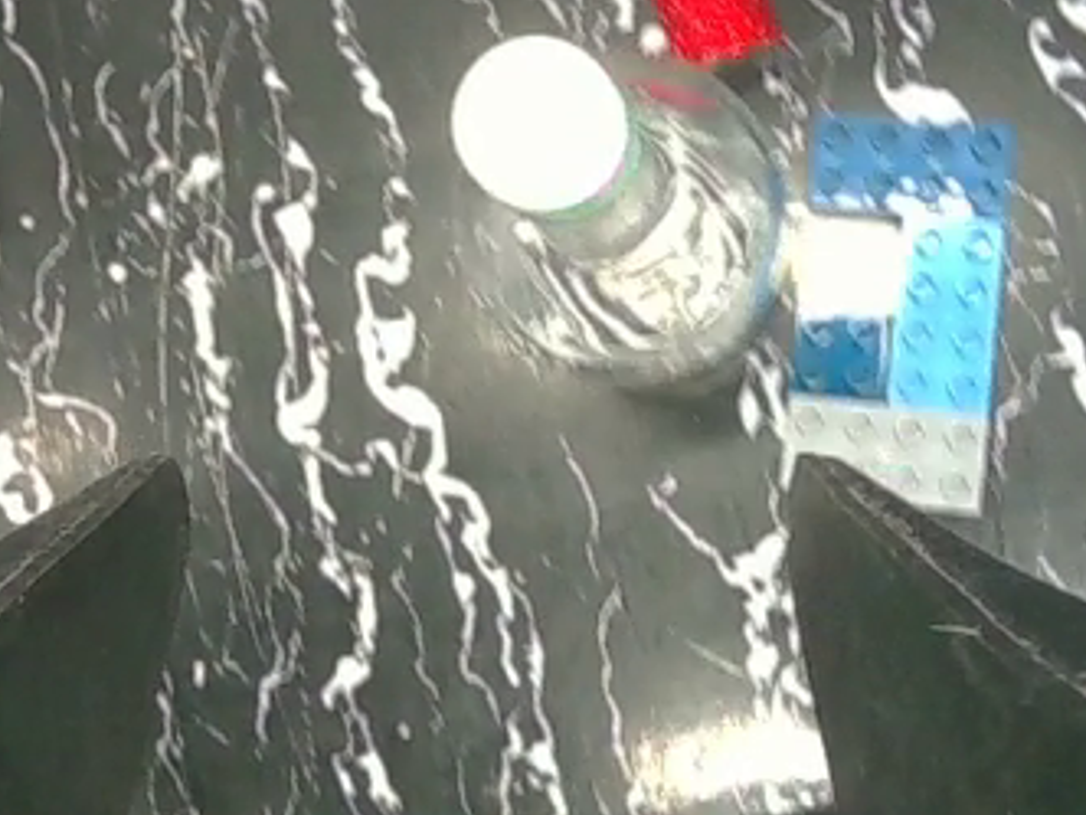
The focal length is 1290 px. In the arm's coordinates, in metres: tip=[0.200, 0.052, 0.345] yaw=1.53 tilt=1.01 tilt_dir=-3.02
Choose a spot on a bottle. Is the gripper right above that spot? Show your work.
Bottle: at (629, 256)
Spot straight below the gripper: (709, 483)
Gap right in the image: about -0.006 m
Gap up in the image: about 0.056 m
Image right, in the arm's axes = (cos(yaw), sin(yaw)) = (cos(1.53), sin(1.53)) = (0.041, 0.999)
Image up, in the arm's axes = (-sin(yaw), cos(yaw)) = (-0.999, 0.041)
Move = gap right * image right + gap up * image up = -0.006 * (0.041, 0.999) + 0.056 * (-0.999, 0.041) = (-0.056, -0.004) m
Target = tip + move = (0.200, 0.052) + (-0.056, -0.004) = (0.144, 0.048) m
Distance to move = sqrt((-0.056)^2 + (-0.004)^2) = 0.056 m
Lined up (within 0.02 m)? 0.056 >= 0.02, so no
